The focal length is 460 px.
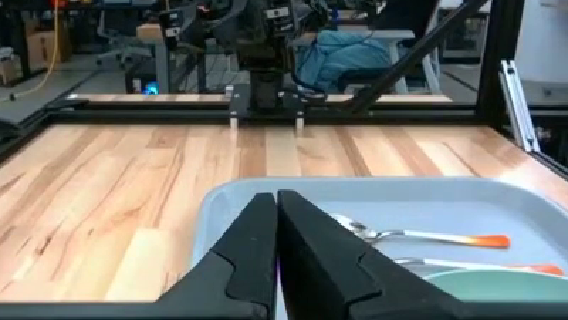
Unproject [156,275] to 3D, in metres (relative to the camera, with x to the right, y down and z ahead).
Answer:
(-0.111, 0.099, 0.394)

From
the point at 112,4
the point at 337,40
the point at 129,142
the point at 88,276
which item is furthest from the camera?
the point at 112,4

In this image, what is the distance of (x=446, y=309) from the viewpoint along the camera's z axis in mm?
39

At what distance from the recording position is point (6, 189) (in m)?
0.524

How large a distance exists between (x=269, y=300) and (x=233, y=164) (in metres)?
0.563

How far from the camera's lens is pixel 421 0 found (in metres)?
2.364

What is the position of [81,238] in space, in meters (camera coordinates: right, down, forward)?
(-0.201, 0.078, 0.441)

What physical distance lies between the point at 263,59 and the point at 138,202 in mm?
327

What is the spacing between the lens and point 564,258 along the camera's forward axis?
0.454 metres

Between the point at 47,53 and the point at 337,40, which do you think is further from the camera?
the point at 47,53

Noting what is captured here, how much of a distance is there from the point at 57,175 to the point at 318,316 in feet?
1.894

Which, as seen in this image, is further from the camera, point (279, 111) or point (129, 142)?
point (279, 111)

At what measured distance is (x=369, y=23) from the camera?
2442mm

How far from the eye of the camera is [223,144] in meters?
0.687

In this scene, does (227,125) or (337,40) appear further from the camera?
(337,40)

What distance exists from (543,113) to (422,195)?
1.294ft

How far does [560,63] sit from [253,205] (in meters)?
5.279

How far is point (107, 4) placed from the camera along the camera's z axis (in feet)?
13.825

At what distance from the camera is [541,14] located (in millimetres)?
4515

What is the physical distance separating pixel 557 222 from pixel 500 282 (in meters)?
0.126

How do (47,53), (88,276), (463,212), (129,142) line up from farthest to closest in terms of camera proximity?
(47,53) > (129,142) > (463,212) > (88,276)

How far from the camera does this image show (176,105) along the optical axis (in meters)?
0.813

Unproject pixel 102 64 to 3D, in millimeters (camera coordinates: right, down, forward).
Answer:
(-2133, -1117, 5149)
